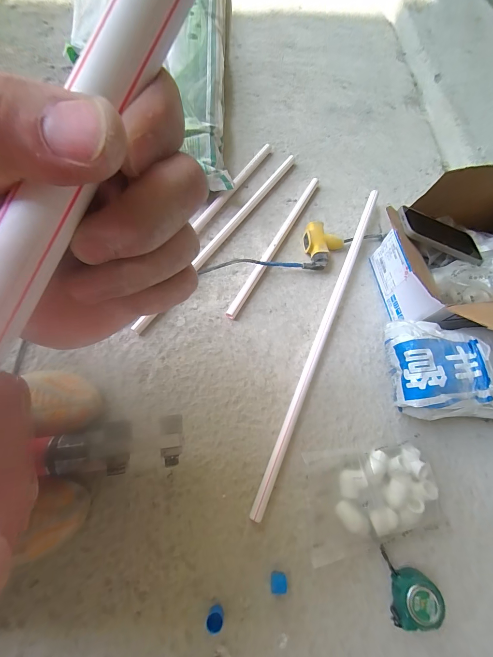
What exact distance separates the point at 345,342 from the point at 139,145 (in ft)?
1.807

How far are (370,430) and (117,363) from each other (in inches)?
19.38

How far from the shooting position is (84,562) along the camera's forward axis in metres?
0.416

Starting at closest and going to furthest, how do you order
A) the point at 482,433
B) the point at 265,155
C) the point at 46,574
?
the point at 46,574, the point at 482,433, the point at 265,155

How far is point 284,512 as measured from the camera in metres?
0.450

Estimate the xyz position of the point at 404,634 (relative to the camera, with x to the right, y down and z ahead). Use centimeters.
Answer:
(22.8, 44.2, 40.5)

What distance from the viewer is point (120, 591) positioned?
40.8 cm

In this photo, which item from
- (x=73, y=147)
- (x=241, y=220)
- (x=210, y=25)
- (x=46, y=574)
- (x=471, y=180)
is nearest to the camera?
(x=73, y=147)

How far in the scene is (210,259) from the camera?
63.4cm

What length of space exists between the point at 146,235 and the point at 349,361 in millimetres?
538

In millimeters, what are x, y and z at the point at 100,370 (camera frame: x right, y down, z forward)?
(-272, 79, 522)

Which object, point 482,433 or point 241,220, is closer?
point 482,433

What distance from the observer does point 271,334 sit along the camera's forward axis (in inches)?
22.70

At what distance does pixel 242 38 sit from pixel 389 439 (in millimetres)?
1250

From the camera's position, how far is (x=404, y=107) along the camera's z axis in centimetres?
88.2

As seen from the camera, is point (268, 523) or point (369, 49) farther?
point (369, 49)

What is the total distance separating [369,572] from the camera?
43.3cm

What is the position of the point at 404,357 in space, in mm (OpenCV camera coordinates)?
(257, 47, 455)

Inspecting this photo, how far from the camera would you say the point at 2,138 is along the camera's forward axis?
0.236 feet

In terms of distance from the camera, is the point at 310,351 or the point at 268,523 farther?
the point at 310,351

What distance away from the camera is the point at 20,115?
0.072 metres

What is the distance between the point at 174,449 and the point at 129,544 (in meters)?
0.175

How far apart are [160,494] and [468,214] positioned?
76.0 centimetres
